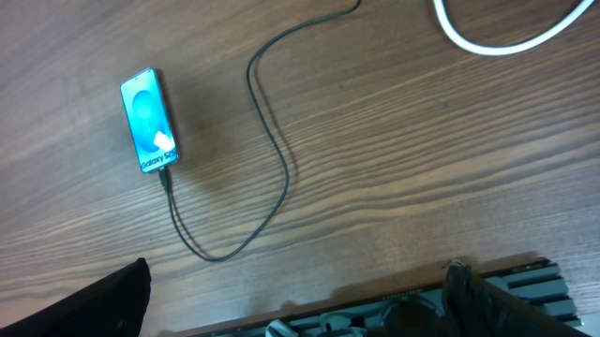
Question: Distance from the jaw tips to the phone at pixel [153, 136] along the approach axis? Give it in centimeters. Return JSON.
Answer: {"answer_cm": 34.6}

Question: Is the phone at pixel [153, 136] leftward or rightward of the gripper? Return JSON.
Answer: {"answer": "left"}

